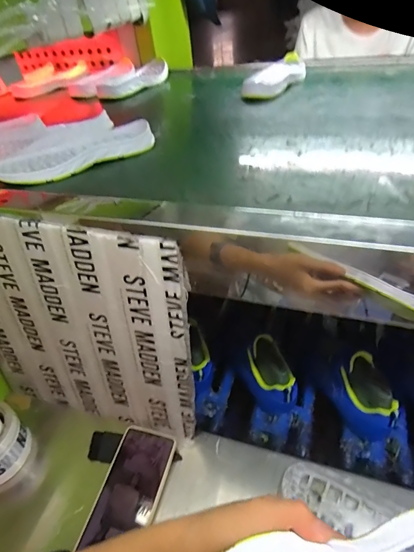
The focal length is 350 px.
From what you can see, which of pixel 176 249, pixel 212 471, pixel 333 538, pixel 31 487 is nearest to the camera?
pixel 333 538

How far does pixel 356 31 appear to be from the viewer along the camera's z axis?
117.3 cm

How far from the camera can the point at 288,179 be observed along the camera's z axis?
0.41 metres

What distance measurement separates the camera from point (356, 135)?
483mm

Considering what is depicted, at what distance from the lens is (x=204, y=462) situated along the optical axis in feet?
1.65

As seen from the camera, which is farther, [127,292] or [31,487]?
[31,487]

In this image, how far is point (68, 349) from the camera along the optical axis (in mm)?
497

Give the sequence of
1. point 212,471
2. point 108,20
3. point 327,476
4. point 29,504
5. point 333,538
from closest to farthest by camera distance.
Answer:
1. point 333,538
2. point 327,476
3. point 212,471
4. point 29,504
5. point 108,20

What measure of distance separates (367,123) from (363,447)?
1.575 ft

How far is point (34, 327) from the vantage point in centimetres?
49.7

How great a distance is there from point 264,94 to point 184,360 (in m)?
0.54

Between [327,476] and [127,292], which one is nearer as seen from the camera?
[127,292]

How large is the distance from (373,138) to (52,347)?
1.743 feet

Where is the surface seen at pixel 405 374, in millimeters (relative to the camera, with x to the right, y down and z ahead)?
(326, 161, 577)

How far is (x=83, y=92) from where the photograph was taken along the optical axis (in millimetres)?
839

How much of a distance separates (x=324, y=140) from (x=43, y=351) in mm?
504

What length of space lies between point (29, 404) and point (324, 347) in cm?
52.6

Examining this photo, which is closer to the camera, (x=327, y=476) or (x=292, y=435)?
(x=327, y=476)

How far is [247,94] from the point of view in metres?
0.68

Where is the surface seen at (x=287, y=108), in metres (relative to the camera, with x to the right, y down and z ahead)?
(0.141, -0.293, 0.616)

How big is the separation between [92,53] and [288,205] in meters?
0.94

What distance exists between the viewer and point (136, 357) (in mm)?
457

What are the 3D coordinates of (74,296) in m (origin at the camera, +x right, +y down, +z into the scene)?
(-0.164, 0.025, 0.435)
